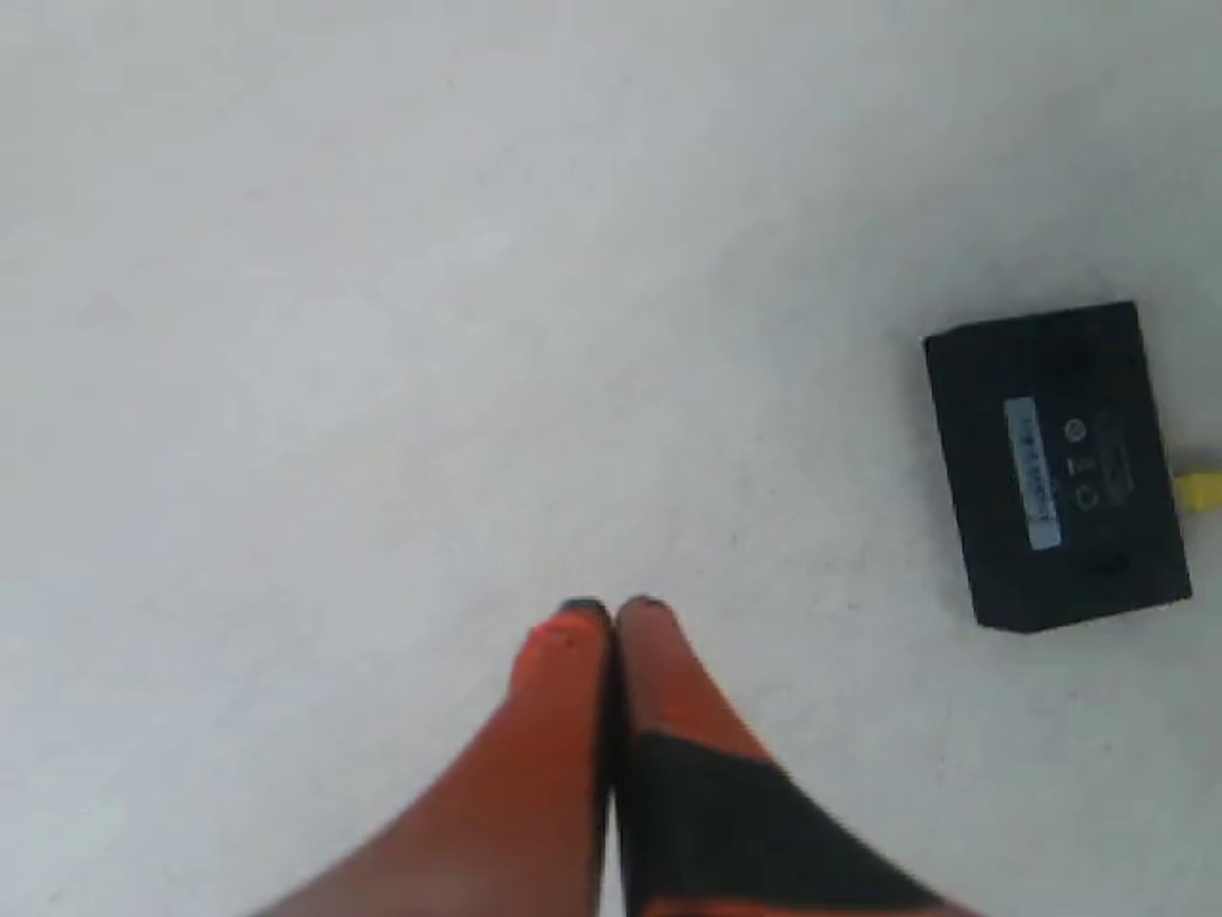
Q: The length of the black network box is what?
A: 0.081 m
Q: How far is the black network box from me, looking through this camera?
A: 0.248 m
